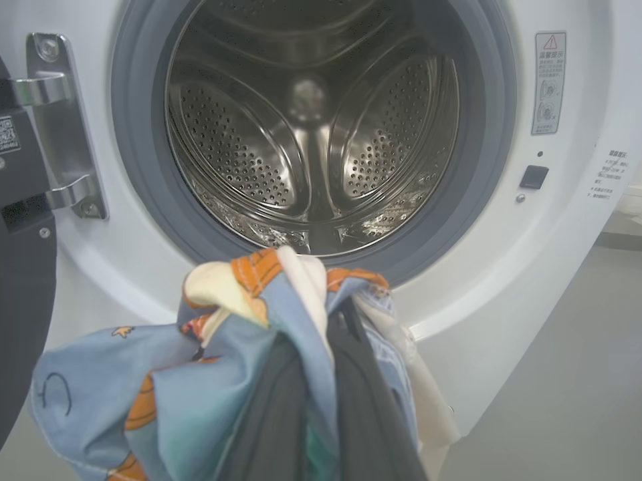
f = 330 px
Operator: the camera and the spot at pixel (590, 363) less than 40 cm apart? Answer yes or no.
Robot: no
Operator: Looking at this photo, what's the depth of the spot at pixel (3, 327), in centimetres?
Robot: 19.8 cm
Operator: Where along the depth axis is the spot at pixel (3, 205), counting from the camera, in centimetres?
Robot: 18.8 cm
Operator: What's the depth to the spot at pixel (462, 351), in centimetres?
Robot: 38.7 cm
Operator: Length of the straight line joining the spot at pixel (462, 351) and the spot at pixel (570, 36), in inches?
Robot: 12.9 in
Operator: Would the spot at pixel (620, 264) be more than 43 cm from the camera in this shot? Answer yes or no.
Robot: yes
